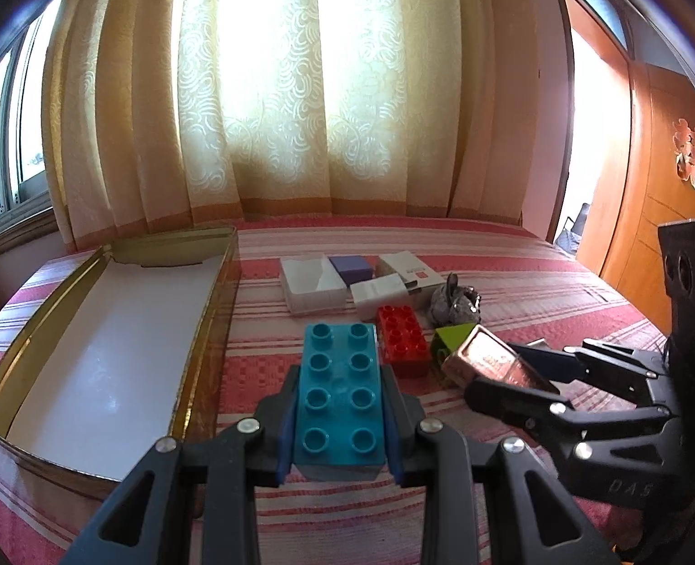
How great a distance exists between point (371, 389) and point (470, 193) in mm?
573

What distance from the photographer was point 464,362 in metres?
0.125

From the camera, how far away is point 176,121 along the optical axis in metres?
0.329

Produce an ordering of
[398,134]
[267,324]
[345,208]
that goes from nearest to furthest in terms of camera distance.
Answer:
[267,324]
[398,134]
[345,208]

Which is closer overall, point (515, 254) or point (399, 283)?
point (399, 283)

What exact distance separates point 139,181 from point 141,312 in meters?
0.293

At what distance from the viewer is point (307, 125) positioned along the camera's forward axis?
39.4cm

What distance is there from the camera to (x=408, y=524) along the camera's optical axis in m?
0.096

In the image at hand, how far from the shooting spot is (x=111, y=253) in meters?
0.261

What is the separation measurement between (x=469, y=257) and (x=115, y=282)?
18.99 inches

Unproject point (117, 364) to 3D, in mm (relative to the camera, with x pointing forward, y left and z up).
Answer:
(156, 182, -61)

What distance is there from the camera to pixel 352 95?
0.398 meters

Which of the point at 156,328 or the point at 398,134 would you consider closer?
the point at 156,328

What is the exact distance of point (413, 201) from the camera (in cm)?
54.2

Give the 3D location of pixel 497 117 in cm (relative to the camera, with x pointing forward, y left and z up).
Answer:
(45.4, -32.1, 35.8)

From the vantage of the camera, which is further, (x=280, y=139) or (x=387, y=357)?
(x=280, y=139)

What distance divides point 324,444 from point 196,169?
0.452 m

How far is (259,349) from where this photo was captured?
0.658ft

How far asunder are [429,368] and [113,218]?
1.808ft

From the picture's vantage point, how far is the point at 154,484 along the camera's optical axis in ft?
0.140

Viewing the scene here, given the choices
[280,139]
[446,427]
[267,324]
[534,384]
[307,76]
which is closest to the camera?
[446,427]

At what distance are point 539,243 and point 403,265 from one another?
466mm

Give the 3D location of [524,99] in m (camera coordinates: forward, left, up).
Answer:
(0.431, -0.403, 0.426)
